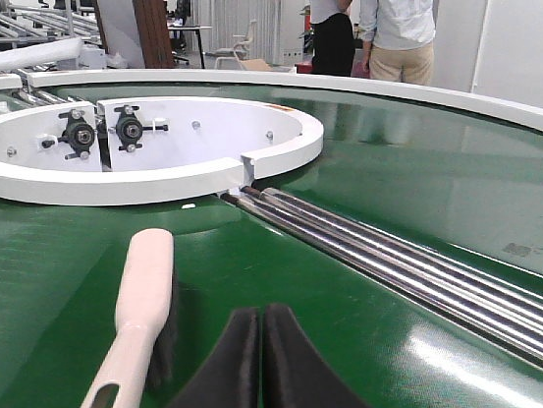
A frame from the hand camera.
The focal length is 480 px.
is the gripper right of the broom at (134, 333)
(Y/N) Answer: Y
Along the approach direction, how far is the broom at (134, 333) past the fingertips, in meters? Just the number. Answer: 0.14
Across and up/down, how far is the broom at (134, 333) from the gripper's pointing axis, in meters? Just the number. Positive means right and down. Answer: (-0.07, 0.09)
